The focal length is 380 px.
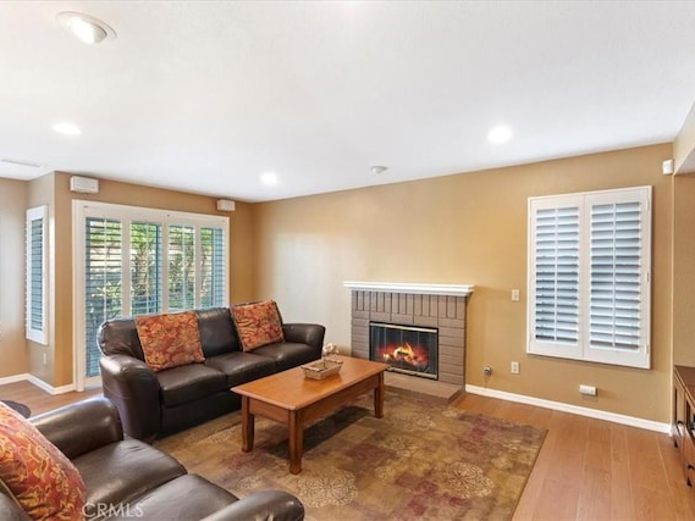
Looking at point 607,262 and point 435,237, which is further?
point 435,237

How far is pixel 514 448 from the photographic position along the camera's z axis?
2.83 m

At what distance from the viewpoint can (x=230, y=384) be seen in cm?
349

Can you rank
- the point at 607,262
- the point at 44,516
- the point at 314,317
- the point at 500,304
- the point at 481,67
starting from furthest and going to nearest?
the point at 314,317, the point at 500,304, the point at 607,262, the point at 481,67, the point at 44,516

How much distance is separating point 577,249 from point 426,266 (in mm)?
1594

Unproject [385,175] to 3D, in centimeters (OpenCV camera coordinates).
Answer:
(45, -99, 436)

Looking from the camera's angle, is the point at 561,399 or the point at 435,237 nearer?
the point at 561,399

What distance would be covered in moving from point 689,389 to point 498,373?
171cm

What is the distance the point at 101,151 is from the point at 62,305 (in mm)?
1904

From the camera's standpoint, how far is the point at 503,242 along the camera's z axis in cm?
388

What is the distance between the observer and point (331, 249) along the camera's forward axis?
17.7ft

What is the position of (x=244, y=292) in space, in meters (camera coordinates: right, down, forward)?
(-1.69, 0.53, 6.37)

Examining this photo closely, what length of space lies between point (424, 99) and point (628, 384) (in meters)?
3.02

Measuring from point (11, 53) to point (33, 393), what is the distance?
3.92 metres

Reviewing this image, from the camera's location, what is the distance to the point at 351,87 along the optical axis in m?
2.21

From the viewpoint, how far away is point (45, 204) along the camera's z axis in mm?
4422

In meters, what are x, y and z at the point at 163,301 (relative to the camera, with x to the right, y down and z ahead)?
(-2.46, 0.56, 5.18)

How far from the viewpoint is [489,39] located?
1.70 m

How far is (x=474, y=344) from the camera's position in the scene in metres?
4.04

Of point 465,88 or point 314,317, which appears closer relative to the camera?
point 465,88

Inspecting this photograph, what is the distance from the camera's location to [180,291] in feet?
17.7

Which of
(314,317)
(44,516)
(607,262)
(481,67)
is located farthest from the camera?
(314,317)

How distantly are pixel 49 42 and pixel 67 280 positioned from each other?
130 inches
